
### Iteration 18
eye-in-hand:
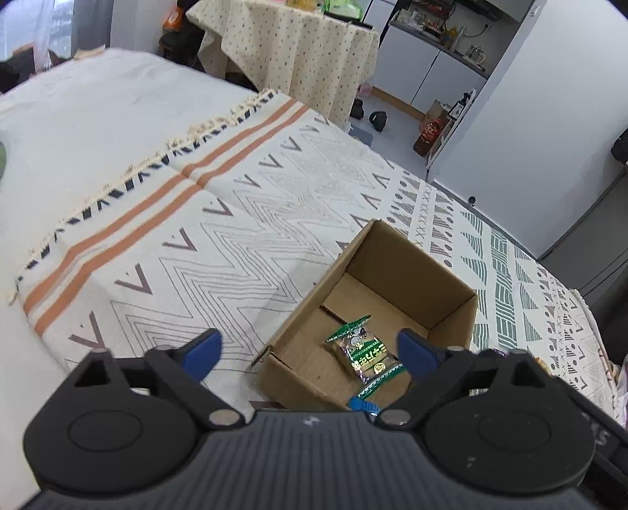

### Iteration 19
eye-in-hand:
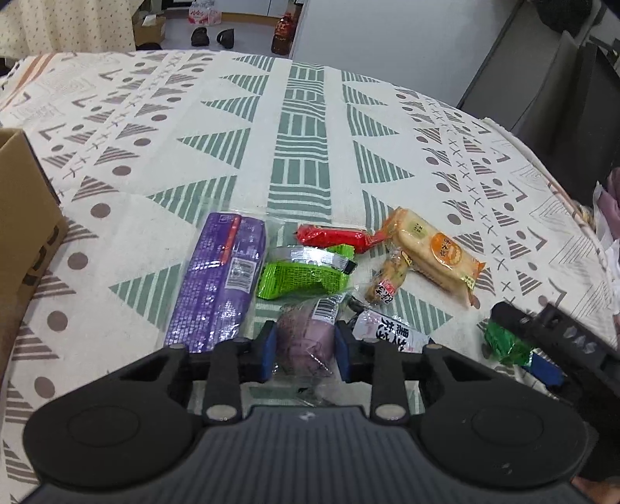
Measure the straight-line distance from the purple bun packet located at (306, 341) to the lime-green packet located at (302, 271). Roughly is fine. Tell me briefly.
Best guess: 49 mm.
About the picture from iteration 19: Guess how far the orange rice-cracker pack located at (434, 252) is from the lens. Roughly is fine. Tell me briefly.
214 mm from the camera.
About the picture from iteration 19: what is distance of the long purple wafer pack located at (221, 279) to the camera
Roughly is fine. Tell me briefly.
158 mm, roughly.
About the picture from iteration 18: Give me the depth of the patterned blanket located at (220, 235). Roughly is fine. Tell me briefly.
368 mm from the camera.
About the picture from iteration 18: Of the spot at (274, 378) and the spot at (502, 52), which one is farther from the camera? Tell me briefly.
The spot at (502, 52) sits farther back.
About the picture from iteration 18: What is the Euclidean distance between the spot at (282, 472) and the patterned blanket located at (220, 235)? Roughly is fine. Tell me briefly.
I'd say 351 mm.
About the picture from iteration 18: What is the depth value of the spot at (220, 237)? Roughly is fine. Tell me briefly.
Around 366 mm.
